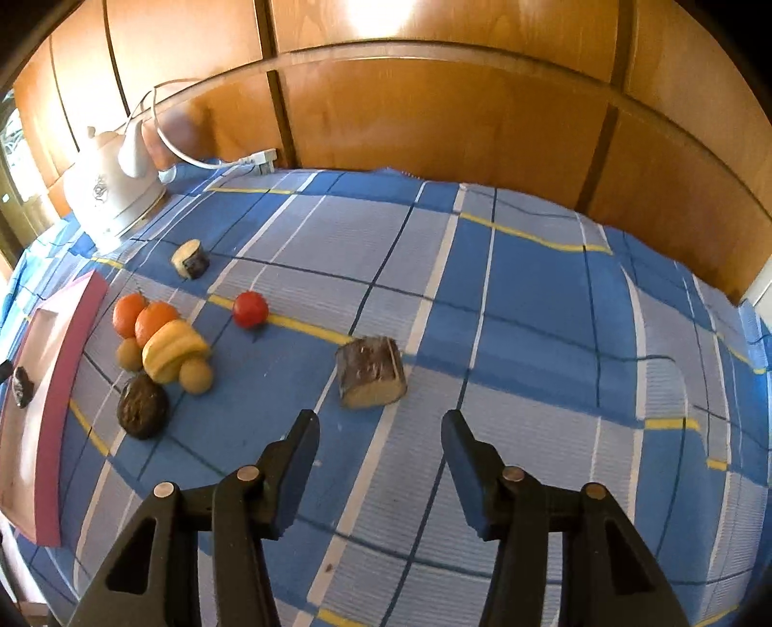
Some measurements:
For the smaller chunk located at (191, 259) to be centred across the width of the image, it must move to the right.
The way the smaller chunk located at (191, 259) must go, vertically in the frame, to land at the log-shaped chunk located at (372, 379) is down.
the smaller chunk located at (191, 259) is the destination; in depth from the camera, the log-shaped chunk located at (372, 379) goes farther
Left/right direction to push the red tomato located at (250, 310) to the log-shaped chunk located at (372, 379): right.
